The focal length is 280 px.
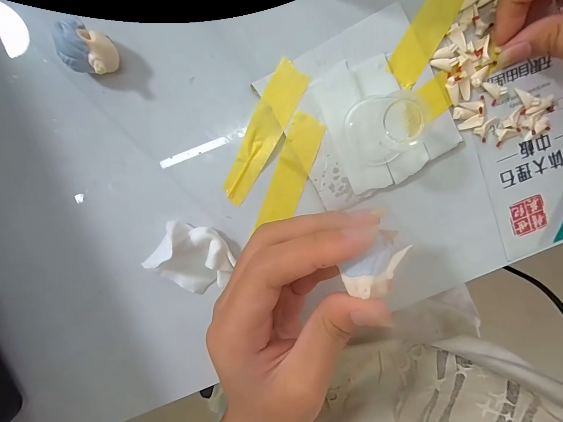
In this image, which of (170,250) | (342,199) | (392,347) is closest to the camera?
(170,250)

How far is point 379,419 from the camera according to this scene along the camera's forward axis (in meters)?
0.203

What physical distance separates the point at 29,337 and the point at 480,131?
305mm

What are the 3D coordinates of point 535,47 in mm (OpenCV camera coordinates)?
(136, -87, 152)

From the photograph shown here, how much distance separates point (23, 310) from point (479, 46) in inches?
12.41

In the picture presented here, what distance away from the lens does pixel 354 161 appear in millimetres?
164

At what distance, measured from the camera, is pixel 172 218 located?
6.35 inches

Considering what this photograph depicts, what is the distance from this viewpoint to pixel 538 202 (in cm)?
18.0

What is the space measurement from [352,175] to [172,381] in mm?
173

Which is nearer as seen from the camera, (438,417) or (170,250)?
(170,250)

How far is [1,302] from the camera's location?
0.550 feet

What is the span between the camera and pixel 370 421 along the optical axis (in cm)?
20.5

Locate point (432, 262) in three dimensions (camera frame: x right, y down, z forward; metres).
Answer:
(0.094, 0.032, 0.178)

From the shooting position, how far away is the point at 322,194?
6.65 inches

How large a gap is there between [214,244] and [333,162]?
8.3cm

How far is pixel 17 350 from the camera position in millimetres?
176

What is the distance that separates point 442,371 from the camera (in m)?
0.210

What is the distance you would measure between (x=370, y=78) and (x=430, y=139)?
0.164 feet

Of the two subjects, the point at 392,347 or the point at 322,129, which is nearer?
the point at 322,129

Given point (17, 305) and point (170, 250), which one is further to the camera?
point (17, 305)

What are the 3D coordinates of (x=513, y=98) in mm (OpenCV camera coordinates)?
(139, -68, 171)

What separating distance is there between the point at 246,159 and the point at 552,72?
0.188 metres

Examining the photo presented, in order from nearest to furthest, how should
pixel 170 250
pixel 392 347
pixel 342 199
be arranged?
pixel 170 250
pixel 342 199
pixel 392 347
